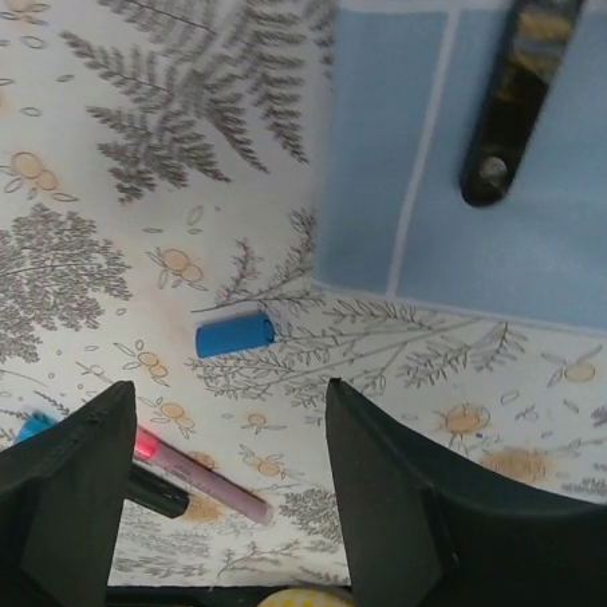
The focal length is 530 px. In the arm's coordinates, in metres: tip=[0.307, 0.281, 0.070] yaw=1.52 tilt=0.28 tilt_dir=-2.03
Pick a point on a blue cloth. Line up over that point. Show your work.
Blue cloth: pixel (567, 251)
Spot straight below the gripper: (272, 277)
Gap right in the picture ≈ 0.085 m
Gap up in the picture ≈ 0.031 m
Picture right, in the arm's axes = (cos(yaw), sin(yaw)) = (cos(1.52), sin(1.52)) = (0.051, 0.999)
Picture up, in the arm's axes = (-sin(yaw), cos(yaw)) = (-0.999, 0.051)
Move = gap right × picture right + gap up × picture up = 0.085 × (0.051, 0.999) + 0.031 × (-0.999, 0.051) = (-0.027, 0.086) m
Target = tip + move = (0.307, 0.281) + (-0.027, 0.086) = (0.280, 0.367) m
Distance to move = √((-0.027)² + 0.086²) = 0.090 m
Already lined up (within 0.02 m)? 0.090 ≥ 0.02, so no
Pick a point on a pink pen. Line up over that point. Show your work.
Pink pen: pixel (150, 449)
Spot straight below the gripper: (272, 277)
Gap right in the picture ≈ -0.057 m
Gap up in the picture ≈ -0.119 m
Picture right, in the arm's axes = (cos(yaw), sin(yaw)) = (cos(1.52), sin(1.52)) = (0.051, 0.999)
Picture up, in the arm's axes = (-sin(yaw), cos(yaw)) = (-0.999, 0.051)
Move = gap right × picture right + gap up × picture up = -0.057 × (0.051, 0.999) + (-0.119) × (-0.999, 0.051) = (0.116, -0.063) m
Target = tip + move = (0.307, 0.281) + (0.116, -0.063) = (0.423, 0.218) m
Distance to move = √(0.116² + (-0.063)²) = 0.132 m
Already lined up (within 0.02 m)? 0.132 ≥ 0.02, so no
